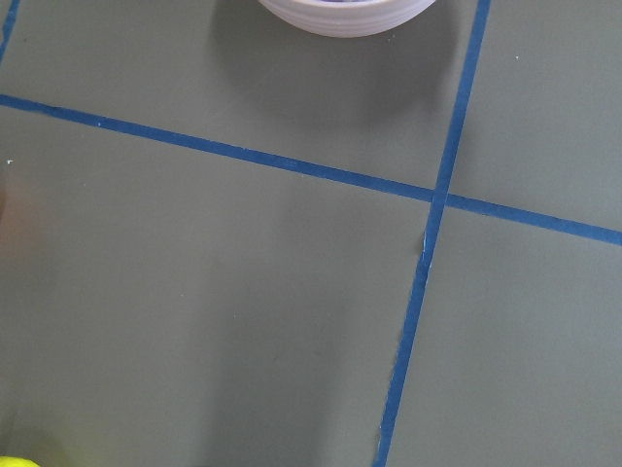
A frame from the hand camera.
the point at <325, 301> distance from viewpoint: 0.35 m
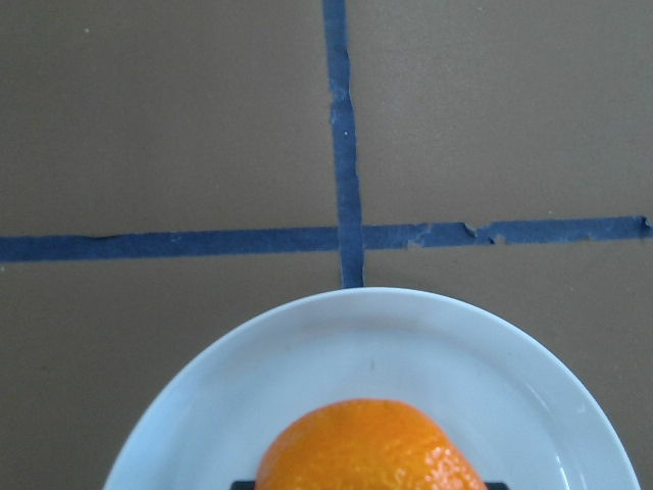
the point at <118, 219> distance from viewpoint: 0.18 m
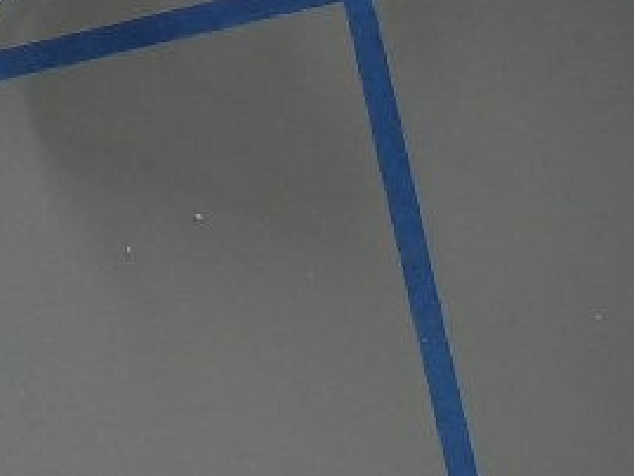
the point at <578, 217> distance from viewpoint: 0.36 m
